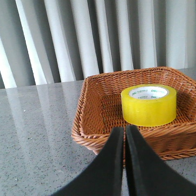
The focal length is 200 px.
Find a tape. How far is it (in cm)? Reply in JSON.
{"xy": [149, 104], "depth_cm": 35.4}
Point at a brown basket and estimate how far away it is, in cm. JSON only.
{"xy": [193, 135], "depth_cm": 26.0}
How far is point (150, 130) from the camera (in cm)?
24.7
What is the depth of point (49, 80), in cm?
76.5
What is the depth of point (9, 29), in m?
0.685
